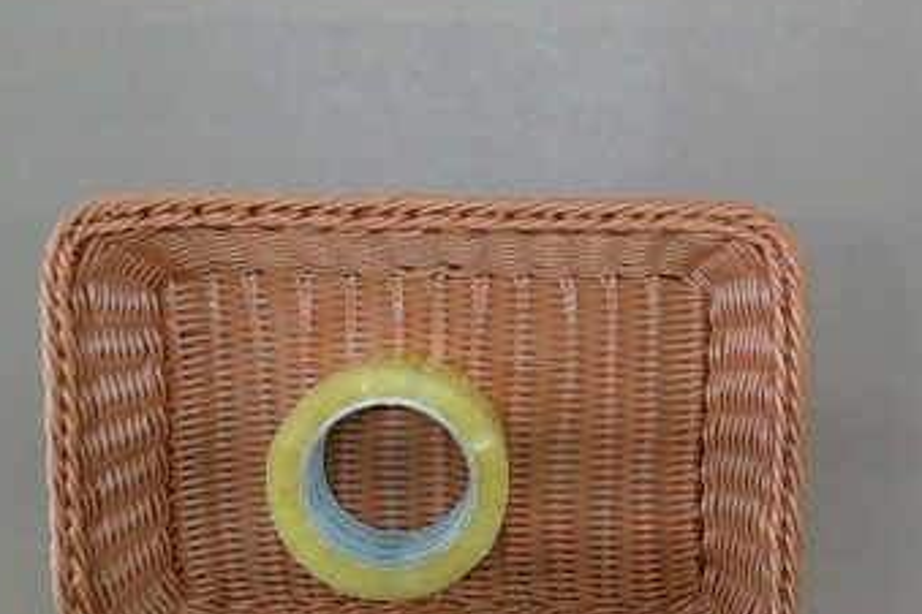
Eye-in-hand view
Q1. Of the two objects the brown basket located at (629, 330) and the tape, which is shorter lengthwise in real life?
A1. the tape

Q2. To reach the brown basket located at (629, 330), does the tape need to go left or right, judging by the image?
A2. right

Q3. quick one: in the image, would the brown basket located at (629, 330) go down or up to get to the tape?
A3. down

